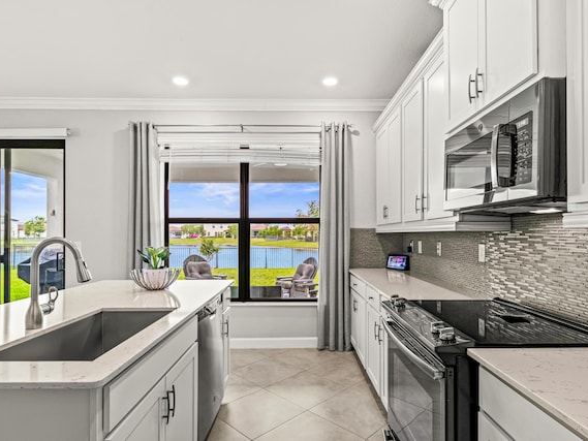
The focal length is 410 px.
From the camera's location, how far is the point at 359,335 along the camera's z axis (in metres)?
3.60

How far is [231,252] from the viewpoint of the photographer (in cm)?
446

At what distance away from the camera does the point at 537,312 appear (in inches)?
72.0

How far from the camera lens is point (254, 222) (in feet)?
14.6

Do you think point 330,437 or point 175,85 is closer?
point 330,437

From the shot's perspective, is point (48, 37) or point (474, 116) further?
point (48, 37)

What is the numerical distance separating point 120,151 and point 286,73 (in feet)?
6.53

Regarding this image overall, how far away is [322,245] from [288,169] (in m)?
0.93

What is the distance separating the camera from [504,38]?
4.84ft

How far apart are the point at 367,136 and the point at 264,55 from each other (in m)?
1.58

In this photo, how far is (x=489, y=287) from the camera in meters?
2.40

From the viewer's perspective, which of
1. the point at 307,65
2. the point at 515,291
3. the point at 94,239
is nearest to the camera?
the point at 515,291

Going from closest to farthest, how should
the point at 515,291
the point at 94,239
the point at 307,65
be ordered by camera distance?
the point at 515,291
the point at 307,65
the point at 94,239

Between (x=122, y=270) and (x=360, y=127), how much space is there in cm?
291

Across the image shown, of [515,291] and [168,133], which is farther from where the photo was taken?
[168,133]

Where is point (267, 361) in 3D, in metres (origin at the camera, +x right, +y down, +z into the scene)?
(-0.25, 1.33, 3.84)

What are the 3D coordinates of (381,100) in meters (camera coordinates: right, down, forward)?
(0.92, -1.25, 4.24)

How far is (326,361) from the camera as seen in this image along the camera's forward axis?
3.80 metres

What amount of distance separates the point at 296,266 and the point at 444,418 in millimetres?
3154

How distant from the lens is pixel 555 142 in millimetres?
1237

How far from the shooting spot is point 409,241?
4.09 m

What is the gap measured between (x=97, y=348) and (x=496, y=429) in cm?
171

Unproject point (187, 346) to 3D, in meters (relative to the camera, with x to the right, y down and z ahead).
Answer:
(-0.50, 0.59, 1.93)
